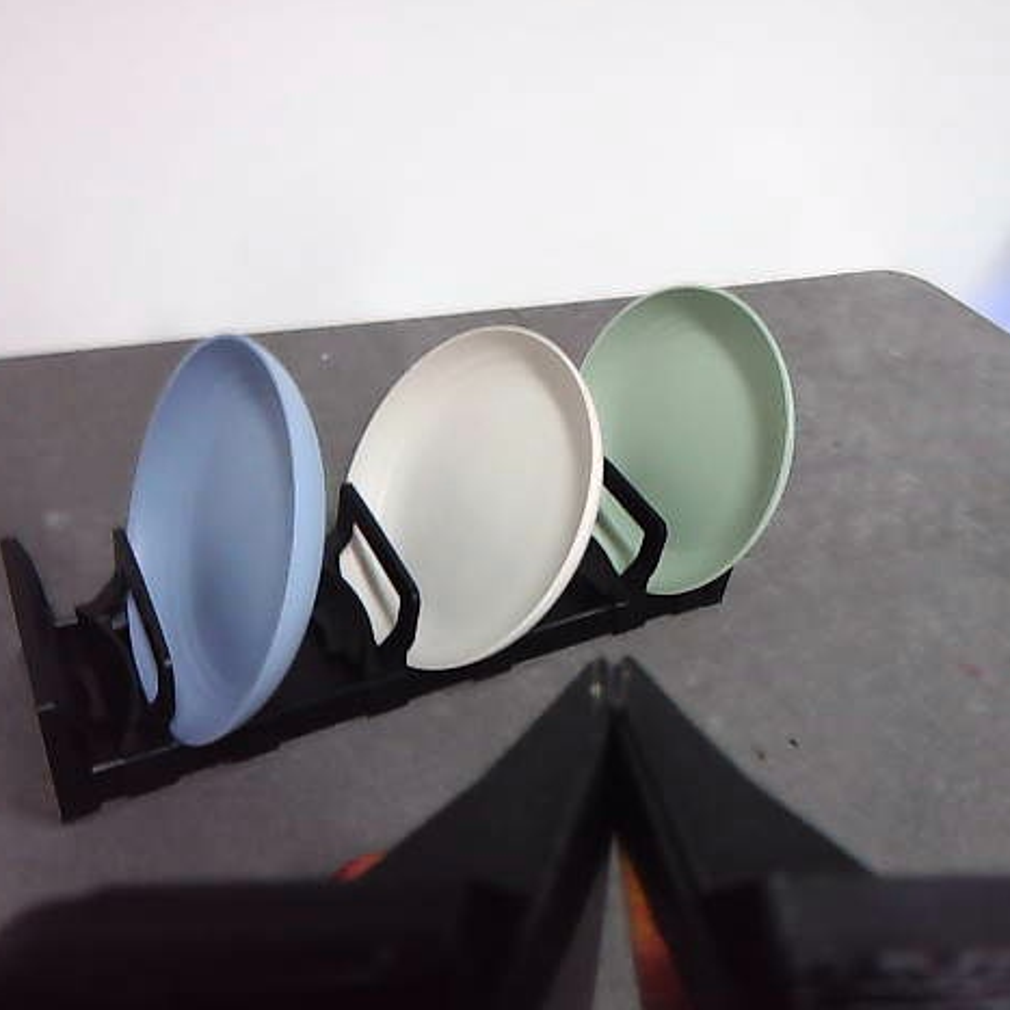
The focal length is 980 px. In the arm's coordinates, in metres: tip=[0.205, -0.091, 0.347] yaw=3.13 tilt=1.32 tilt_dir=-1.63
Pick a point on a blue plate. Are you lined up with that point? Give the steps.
Blue plate: at (228, 511)
Where the gripper would land if lowered straight down: below the image
Error right in the image ≈ -0.163 m
Error up in the image ≈ 0.327 m
Image right, in the arm's axes = (cos(yaw), sin(yaw)) = (cos(3.13), sin(3.13)) = (-1.000, 0.012)
Image up, in the arm's axes = (-sin(yaw), cos(yaw)) = (-0.012, -1.000)
Move = error right × image right + error up × image up = -0.163 × (-1.000, 0.012) + 0.327 × (-0.012, -1.000) = (0.159, -0.329) m
Target = tip + move = (0.205, -0.091) + (0.159, -0.329) = (0.364, -0.420) m
Length of the move = √(0.159² + (-0.329)²) = 0.365 m
Lined up (within 0.02 m)? 0.365 ≥ 0.02, so no
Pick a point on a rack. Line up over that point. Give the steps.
Rack: at (107, 738)
Where the gripper would land if lowered straight down: below the image
Error right in the image ≈ -0.196 m
Error up in the image ≈ 0.235 m
Image right, in the arm's axes = (cos(yaw), sin(yaw)) = (cos(3.13), sin(3.13)) = (-1.000, 0.012)
Image up, in the arm's axes = (-sin(yaw), cos(yaw)) = (-0.012, -1.000)
Move = error right × image right + error up × image up = -0.196 × (-1.000, 0.012) + 0.235 × (-0.012, -1.000) = (0.193, -0.237) m
Target = tip + move = (0.205, -0.091) + (0.193, -0.237) = (0.398, -0.328) m
Length of the move = √(0.193² + (-0.237)²) = 0.306 m
Already lined up (within 0.02 m)? 0.306 ≥ 0.02, so no
